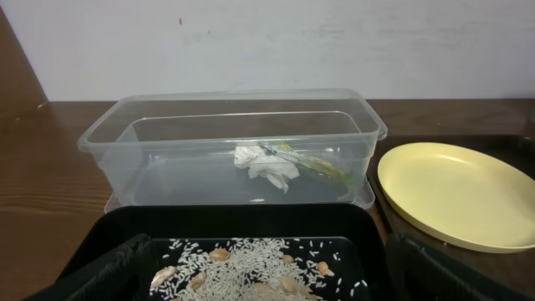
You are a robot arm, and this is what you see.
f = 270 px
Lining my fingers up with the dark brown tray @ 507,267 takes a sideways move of two hundred twenty-five millimetres to the right.
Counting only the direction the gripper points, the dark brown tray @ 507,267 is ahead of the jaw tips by one hundred nine millimetres.
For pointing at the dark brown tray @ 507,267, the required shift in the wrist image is down.
